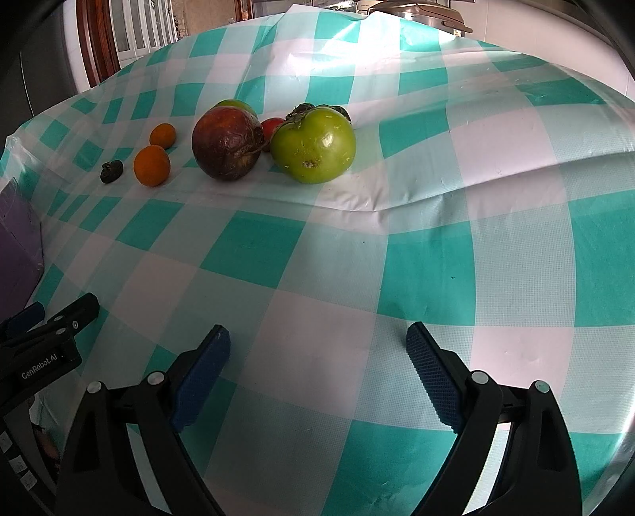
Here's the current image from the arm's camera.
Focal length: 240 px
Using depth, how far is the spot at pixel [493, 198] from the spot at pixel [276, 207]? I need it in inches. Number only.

6

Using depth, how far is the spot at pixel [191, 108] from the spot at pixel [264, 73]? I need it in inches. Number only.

5

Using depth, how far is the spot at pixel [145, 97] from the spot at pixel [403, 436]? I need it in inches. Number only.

21

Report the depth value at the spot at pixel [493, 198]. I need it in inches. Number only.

4

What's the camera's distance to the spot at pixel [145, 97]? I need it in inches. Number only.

11

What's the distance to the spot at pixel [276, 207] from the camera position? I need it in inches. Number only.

7

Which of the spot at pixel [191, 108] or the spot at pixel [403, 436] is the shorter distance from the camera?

spot at pixel [403, 436]

